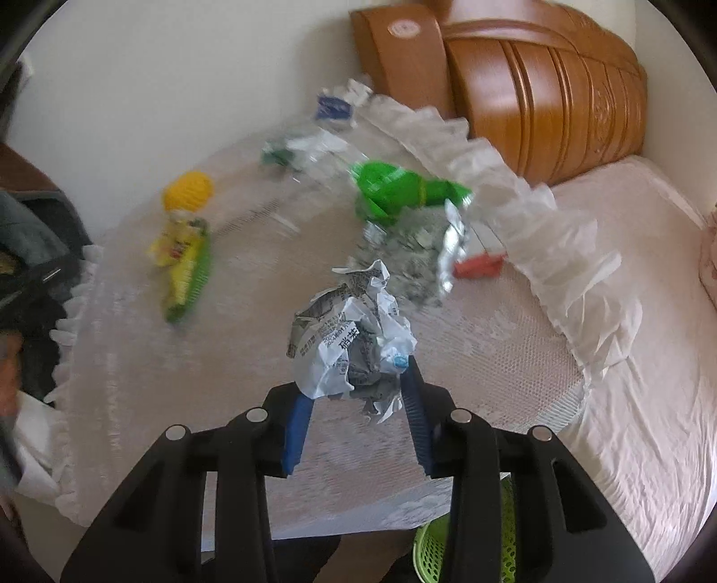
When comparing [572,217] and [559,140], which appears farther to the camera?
[559,140]

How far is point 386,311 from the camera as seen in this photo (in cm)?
11.3

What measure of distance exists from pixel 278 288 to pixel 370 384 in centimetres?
14.2

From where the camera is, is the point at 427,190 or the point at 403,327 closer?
the point at 403,327

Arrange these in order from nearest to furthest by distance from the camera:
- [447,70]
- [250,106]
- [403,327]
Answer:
[403,327]
[447,70]
[250,106]

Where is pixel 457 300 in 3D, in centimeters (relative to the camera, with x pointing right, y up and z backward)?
(7.2, -0.4, -18.9)

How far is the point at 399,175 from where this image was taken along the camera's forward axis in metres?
0.215

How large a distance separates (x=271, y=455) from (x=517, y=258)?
0.209 metres

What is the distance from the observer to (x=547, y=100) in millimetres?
403

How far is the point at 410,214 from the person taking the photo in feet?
0.664

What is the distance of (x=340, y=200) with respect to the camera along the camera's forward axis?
267 mm

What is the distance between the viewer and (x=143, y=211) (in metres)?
0.401

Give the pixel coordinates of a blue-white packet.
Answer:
(332, 107)

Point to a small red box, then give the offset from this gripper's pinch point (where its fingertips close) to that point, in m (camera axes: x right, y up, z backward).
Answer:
[480,265], offset (0.085, 0.057, -0.051)

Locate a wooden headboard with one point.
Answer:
(537, 81)

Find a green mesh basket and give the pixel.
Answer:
(432,547)

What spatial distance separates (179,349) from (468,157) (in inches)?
13.69

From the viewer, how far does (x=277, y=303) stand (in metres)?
0.219

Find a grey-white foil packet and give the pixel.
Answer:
(416, 255)

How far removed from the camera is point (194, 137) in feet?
1.315

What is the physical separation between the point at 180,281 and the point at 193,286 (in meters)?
0.014

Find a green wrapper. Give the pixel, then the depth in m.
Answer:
[399,190], 0.211 m

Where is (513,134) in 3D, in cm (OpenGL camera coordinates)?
(33.3, 34.3, -44.8)
